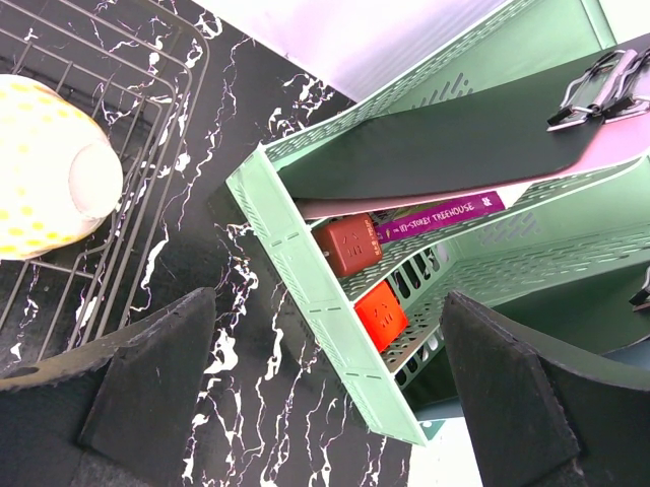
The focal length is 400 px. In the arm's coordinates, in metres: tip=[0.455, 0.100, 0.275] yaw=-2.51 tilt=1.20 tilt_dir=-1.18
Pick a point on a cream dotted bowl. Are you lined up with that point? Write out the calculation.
Cream dotted bowl: pixel (59, 164)
Going straight down, the gripper lands at: (178, 333)
Offset right in the image ≈ -0.103 m
Offset up in the image ≈ 0.091 m
Image right, in the arm's axes = (cos(yaw), sin(yaw)) = (cos(-2.51), sin(-2.51)) = (-0.807, -0.590)
Image up, in the arm's axes = (-sin(yaw), cos(yaw)) = (0.590, -0.807)
Move = offset right · image right + offset up · image up = -0.103 · (-0.807, -0.590) + 0.091 · (0.590, -0.807) = (0.137, -0.013) m
Goal = tip + move = (0.455, 0.100) + (0.137, -0.013) = (0.592, 0.087) m
Distance to move = √(0.137² + (-0.013)²) = 0.138 m
Lined up (within 0.02 m)? 0.138 ≥ 0.02, so no
